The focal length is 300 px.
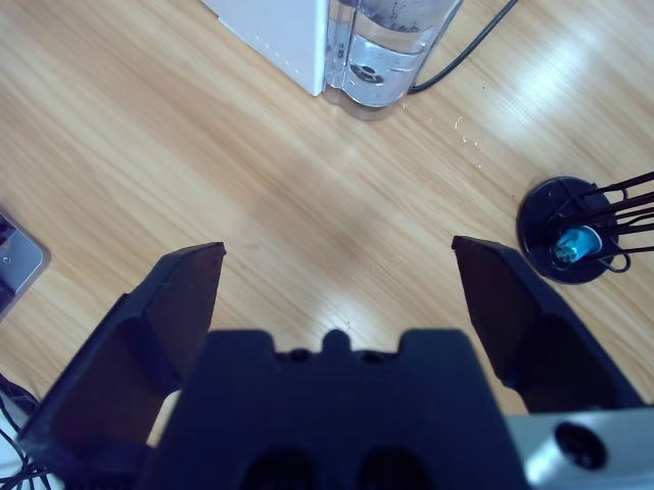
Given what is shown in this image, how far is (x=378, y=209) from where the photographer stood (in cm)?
29.8

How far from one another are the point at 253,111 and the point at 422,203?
188 mm

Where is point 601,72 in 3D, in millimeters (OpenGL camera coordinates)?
(301, 212, -332)

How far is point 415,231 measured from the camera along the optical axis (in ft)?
0.985

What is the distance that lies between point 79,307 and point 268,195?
7.67 inches

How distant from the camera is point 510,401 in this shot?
28.9 centimetres

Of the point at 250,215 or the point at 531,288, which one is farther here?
the point at 250,215

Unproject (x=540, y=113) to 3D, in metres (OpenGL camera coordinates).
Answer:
(0.219, 0.156, -0.321)

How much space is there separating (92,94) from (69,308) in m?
0.201

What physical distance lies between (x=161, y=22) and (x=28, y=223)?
229mm

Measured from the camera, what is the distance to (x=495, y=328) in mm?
92

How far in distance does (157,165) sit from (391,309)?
0.849 ft

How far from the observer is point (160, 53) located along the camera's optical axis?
290mm

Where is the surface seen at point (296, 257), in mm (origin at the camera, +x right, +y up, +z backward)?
(-36, 1, -287)

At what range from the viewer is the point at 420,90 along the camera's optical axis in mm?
308

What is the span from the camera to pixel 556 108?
32.3 centimetres

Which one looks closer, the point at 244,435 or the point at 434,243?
the point at 244,435

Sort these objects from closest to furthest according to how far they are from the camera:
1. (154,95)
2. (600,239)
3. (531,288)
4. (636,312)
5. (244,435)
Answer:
(244,435)
(531,288)
(600,239)
(154,95)
(636,312)

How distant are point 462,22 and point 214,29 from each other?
0.259m

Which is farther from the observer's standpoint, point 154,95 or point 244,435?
point 154,95

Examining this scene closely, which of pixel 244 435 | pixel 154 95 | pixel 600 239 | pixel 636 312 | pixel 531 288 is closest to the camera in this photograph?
pixel 244 435

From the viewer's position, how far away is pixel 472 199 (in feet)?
1.010

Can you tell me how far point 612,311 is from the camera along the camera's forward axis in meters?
0.312
